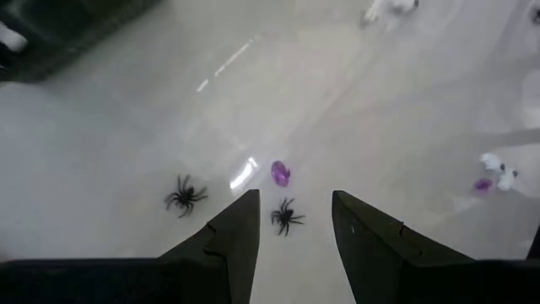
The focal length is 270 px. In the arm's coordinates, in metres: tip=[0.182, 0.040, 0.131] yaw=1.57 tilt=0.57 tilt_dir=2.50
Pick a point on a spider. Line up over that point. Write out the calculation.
Spider: pixel (184, 197)
Where the gripper would land: (227, 192)
Gap right in the image ≈ -0.036 m
Gap up in the image ≈ -0.003 m
Image right, in the arm's axes = (cos(yaw), sin(yaw)) = (cos(1.57), sin(1.57)) = (0.001, 1.000)
Image up, in the arm's axes = (-sin(yaw), cos(yaw)) = (-1.000, 0.001)
Move = gap right × image right + gap up × image up = -0.036 × (0.001, 1.000) + (-0.003) × (-1.000, 0.001) = (0.003, -0.036) m
Goal = tip + move = (0.182, 0.040) + (0.003, -0.036) = (0.185, 0.004) m
Length of the move = √(0.003² + (-0.036)²) = 0.036 m
Already lined up (within 0.02 m)? 0.036 ≥ 0.02, so no
